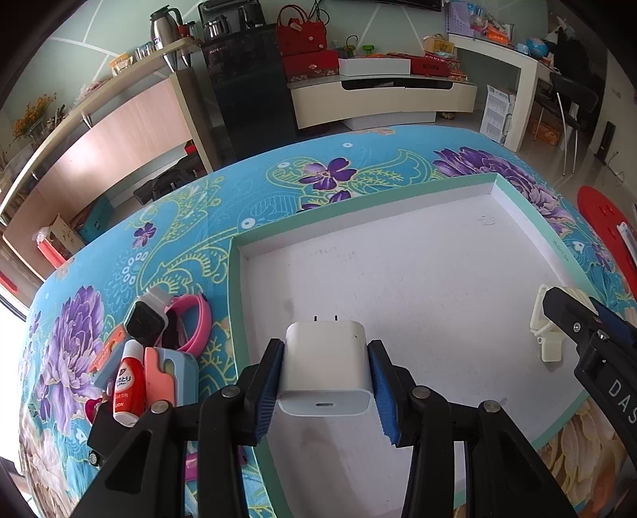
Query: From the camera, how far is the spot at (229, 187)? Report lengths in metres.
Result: 0.27 m.
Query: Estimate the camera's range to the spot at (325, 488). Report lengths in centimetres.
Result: 11 cm.
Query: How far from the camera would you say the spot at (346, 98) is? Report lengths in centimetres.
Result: 98 cm.
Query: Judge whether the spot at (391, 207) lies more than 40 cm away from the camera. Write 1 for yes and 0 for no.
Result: 0
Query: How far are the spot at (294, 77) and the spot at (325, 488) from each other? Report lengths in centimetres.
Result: 146 cm.
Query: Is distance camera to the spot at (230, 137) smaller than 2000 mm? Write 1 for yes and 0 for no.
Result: 1
